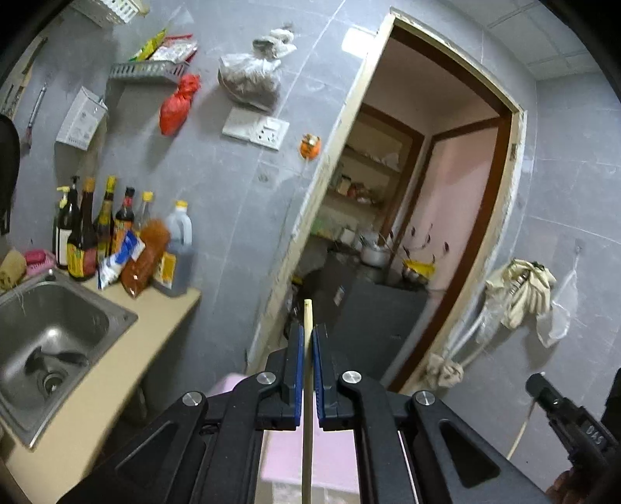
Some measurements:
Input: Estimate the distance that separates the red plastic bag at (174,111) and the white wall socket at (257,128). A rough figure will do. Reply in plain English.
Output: Straight line: 24 cm.
